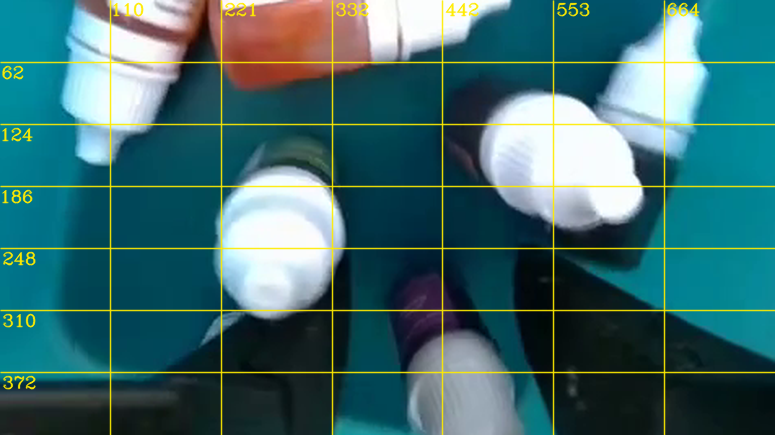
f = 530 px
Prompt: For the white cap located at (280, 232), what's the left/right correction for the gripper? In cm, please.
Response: The TCP must translate sideways to align with the white cap located at (280, 232), by 2.2 centimeters to the left.

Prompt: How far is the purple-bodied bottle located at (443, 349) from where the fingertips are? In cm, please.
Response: The gap between the jaw tips and the purple-bodied bottle located at (443, 349) is about 2.9 centimeters.

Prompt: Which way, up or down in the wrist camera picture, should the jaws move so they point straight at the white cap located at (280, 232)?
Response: In the camera picture, the vertical way to aim at the white cap located at (280, 232) is up.

